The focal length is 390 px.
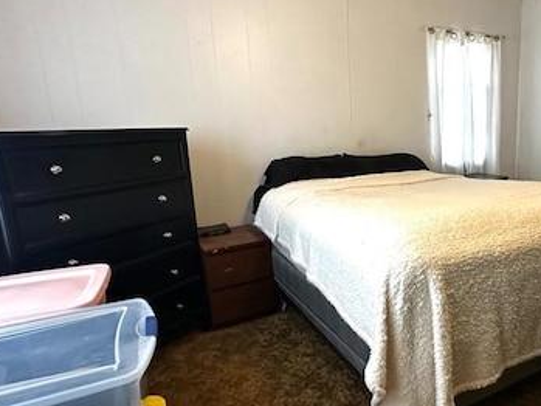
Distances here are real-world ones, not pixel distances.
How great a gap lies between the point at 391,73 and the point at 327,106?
66 centimetres

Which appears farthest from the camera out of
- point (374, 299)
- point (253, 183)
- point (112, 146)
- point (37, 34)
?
point (253, 183)

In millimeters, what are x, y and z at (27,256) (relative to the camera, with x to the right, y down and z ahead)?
(-953, 223, 1907)

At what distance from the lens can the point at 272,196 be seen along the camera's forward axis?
263 centimetres

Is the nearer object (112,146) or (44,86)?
(112,146)

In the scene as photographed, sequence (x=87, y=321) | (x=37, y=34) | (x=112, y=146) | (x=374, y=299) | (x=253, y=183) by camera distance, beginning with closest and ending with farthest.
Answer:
(x=87, y=321), (x=374, y=299), (x=112, y=146), (x=37, y=34), (x=253, y=183)

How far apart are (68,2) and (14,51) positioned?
41 centimetres

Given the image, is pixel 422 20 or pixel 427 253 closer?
pixel 427 253

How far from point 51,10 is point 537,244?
2837 mm

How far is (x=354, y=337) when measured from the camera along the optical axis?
1.59 meters

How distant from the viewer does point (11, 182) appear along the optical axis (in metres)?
1.86

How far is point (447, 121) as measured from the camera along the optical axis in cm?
340

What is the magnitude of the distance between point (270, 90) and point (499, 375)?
2.38 m

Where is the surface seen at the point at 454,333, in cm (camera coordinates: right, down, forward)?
(65, 46, 126)

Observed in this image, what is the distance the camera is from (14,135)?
72.0 inches

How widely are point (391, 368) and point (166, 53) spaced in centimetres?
238

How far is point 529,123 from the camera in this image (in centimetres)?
352

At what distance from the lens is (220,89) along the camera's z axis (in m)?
2.90

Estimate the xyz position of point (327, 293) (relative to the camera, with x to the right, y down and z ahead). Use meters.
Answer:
(0.27, 0.40, 1.72)

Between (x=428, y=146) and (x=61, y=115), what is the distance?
2.74 meters

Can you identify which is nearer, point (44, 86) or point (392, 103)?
point (44, 86)

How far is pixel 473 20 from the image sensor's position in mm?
3344

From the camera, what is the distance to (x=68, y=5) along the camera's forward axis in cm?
262
